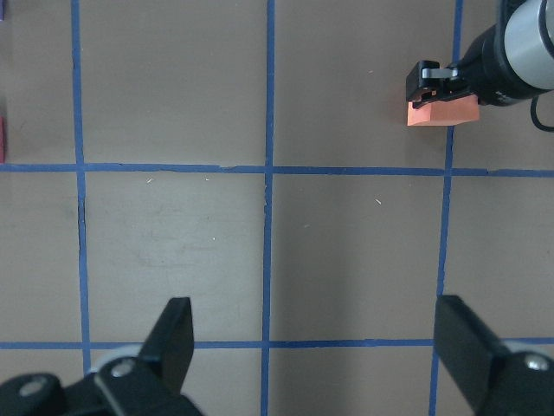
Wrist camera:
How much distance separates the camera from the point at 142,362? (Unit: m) I'd say 0.104 meters.
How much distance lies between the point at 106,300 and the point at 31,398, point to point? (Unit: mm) Around 487 millimeters.
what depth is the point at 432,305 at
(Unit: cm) About 55.9 centimeters from the camera.
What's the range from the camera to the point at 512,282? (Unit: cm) About 56.3 centimeters.
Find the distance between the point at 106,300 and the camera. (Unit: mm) I'd estimate 533 millimeters.
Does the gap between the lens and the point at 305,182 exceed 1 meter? No
